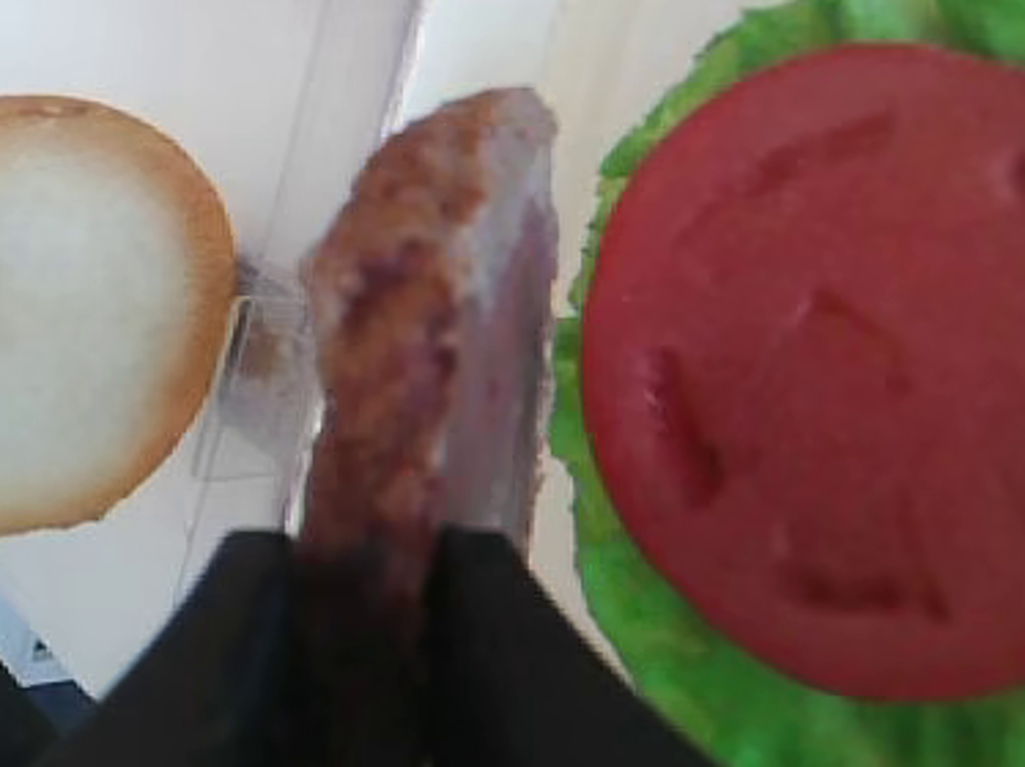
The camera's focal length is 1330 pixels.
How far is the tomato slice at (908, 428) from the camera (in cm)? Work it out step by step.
True size ≈ 7.8 cm
Edges: (908, 45), (908, 699)
Size in the image = 699 - 45 = 654 px
Depth = focal length · true size / size in the image = 1330 · 7.8 / 654 = 15.9 cm
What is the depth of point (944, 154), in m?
0.16
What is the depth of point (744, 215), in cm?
17.8
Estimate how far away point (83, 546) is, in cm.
36.8
